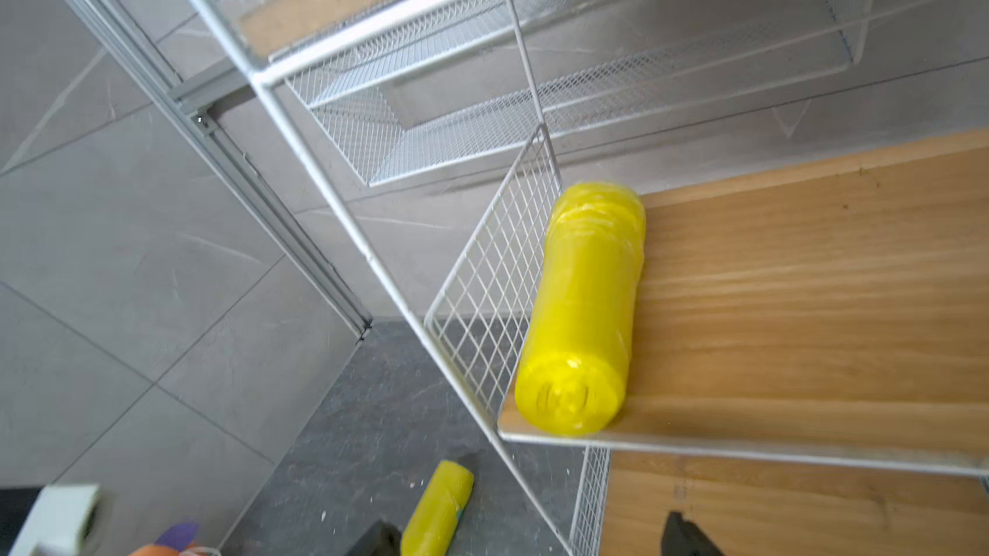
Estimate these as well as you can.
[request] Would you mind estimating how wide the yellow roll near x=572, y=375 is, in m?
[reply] About 0.044 m
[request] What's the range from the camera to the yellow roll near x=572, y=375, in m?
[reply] About 0.154 m
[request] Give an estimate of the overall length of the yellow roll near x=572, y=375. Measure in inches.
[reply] About 5.2 in
